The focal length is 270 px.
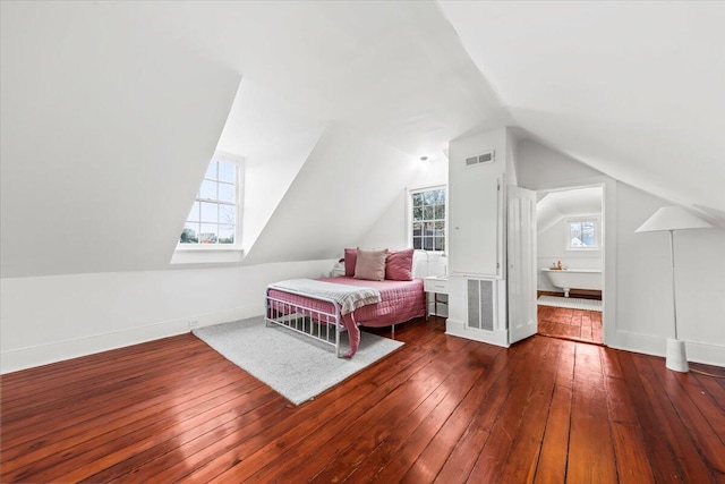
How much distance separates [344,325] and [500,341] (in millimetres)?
1777

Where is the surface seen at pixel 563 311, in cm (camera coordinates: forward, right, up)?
(464, 340, -117)

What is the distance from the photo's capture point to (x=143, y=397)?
2.11 meters

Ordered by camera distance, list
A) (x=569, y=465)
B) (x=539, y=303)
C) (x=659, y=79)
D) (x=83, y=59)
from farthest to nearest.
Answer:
(x=539, y=303), (x=83, y=59), (x=569, y=465), (x=659, y=79)

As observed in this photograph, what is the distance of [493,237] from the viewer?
10.4ft

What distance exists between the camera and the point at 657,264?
9.30ft

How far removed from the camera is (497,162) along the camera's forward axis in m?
3.19

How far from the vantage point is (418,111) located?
9.18 ft

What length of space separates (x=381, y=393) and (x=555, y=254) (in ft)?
20.2

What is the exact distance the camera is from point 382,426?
1738 mm

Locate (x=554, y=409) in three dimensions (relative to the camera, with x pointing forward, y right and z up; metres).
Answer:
(1.91, 1.34, -1.17)

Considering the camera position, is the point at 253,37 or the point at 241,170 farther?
the point at 241,170

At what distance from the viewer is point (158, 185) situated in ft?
8.61

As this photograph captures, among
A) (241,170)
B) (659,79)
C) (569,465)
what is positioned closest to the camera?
(659,79)

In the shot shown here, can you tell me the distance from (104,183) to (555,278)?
7389 mm

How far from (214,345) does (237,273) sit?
4.17 ft

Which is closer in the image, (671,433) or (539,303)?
(671,433)

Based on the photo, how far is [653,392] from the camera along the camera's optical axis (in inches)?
83.0

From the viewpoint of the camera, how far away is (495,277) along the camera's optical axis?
318 centimetres

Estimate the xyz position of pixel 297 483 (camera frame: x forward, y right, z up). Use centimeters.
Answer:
(133, -32, -117)

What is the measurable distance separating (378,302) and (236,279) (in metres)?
2.28

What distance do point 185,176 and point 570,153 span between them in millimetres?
4002

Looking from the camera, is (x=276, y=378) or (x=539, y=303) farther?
(x=539, y=303)
